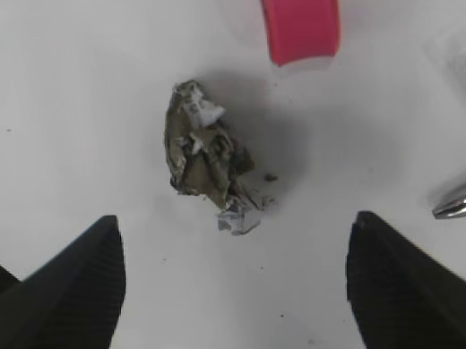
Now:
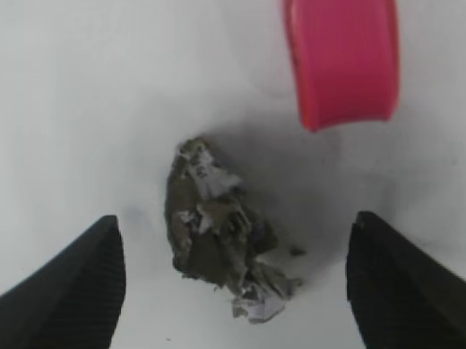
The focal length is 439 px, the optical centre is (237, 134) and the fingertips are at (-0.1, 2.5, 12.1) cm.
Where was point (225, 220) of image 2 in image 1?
[213, 142]
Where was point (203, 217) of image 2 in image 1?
[195, 141]
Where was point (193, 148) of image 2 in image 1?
[186, 88]
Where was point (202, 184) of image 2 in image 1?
[194, 118]
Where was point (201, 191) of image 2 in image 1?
[193, 122]
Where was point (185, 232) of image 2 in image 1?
[181, 153]
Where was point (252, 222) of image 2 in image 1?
[233, 146]
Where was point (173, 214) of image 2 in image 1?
[171, 140]
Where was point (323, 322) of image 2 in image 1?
[292, 236]
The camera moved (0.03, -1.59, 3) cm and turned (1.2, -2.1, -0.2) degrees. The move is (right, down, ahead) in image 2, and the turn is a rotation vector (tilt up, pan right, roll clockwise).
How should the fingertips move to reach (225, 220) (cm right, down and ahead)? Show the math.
In image 1: (213, 142)
Lens distortion: small
Without the rotation = (213, 142) rotated by (-1.2, 2.1, 0.2) degrees = (229, 151)
Parallax in y = 151 - 220 = -69 px
Pixels from centre = 151 - 134 = 17 px
Depth = (focal length × move down - pixels from centre × move ahead) / parallax = (439 × (-1.59) - 17 × 3) / (-69) = (-698.01 - 51) / (-69) = -749.01 / (-69) = 10.9 cm
Right of the camera = (x - centre x) × depth / focal length = (225 - 237) × 10.9 / 439 = -0.3 cm
Down from the camera = (y - centre y) × depth / focal length = (220 - 134) × 10.9 / 439 = 2.1 cm
Offset = (right, down, depth) - fingertips = (-0.3, 2.1, 10.9) - (-0.1, 2.5, 12.1) = (-0.2, -0.4, -1.2) cm
Between the fingers? yes
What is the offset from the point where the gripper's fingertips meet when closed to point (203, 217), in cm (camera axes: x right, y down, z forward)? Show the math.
In image 1: (195, 141)
Lens distortion: small
Without the rotation = (195, 141) rotated by (-1.2, 2.1, 0.2) degrees = (211, 150)
Parallax in y = 150 - 217 = -67 px
Pixels from centre = 150 - 134 = 16 px
Depth = (focal length × move down - pixels from centre × move ahead) / parallax = (439 × (-1.59) - 16 × 3) / (-67) = (-698.01 - 48) / (-67) = -746.01 / (-67) = 11.1 cm
Right of the camera = (x - centre x) × depth / focal length = (203 - 237) × 11.1 / 439 = -0.9 cm
Down from the camera = (y - centre y) × depth / focal length = (217 - 134) × 11.1 / 439 = 2.1 cm
Offset = (right, down, depth) - fingertips = (-0.9, 2.1, 11.1) - (-0.1, 2.5, 12.1) = (-0.8, -0.4, -1.0) cm
Between the fingers? yes
